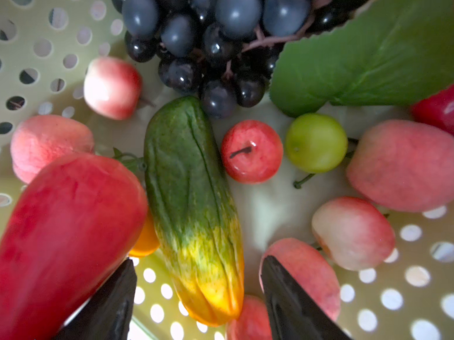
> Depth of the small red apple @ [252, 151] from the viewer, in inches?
5.0 inches
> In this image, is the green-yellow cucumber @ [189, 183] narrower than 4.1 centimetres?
no
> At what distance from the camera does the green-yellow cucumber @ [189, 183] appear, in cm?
12.3 centimetres
